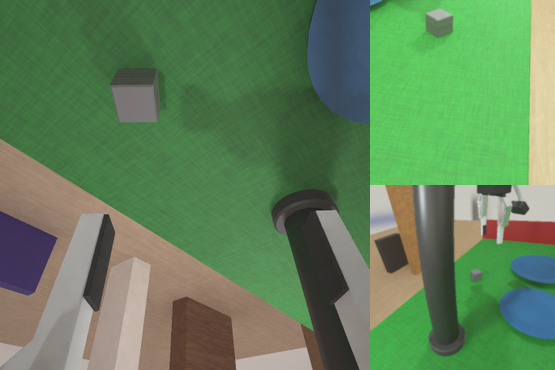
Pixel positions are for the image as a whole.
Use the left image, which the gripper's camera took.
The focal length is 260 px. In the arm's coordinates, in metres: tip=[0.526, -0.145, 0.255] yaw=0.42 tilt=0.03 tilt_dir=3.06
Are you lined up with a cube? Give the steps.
Cube: at (136, 95)
Where the gripper would land: (201, 58)
Gap right in the picture ≈ -0.055 m
Gap up in the picture ≈ -0.017 m
Picture right, in the arm's axes = (cos(yaw), sin(yaw)) = (cos(0.42), sin(0.42)) = (0.913, 0.408)
Picture up, in the arm's axes = (-sin(yaw), cos(yaw)) = (-0.408, 0.913)
Move = gap right × picture right + gap up × picture up = -0.055 × (0.913, 0.408) + (-0.017) × (-0.408, 0.913) = (-0.043, -0.038) m
Target = tip + move = (0.526, -0.145) + (-0.043, -0.038) = (0.483, -0.183) m
Distance to move = √((-0.043)² + (-0.038)²) = 0.057 m
Lined up (within 0.02 m)? 0.057 ≥ 0.02, so no
